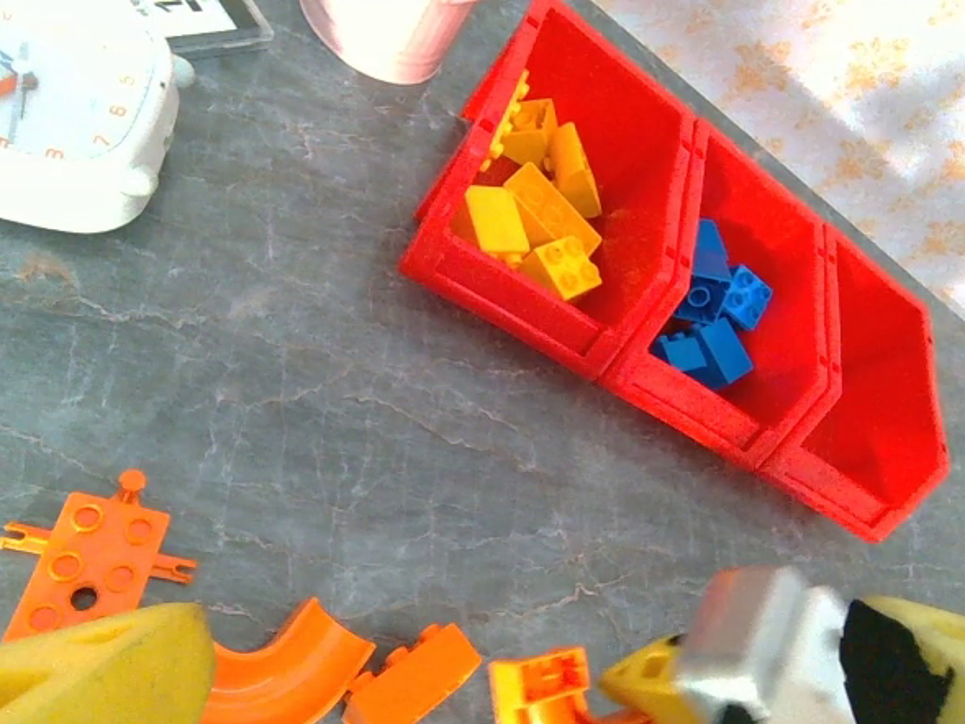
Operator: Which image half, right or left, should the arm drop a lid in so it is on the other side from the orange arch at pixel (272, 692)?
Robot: Right.
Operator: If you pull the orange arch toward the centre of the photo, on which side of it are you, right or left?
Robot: Right.
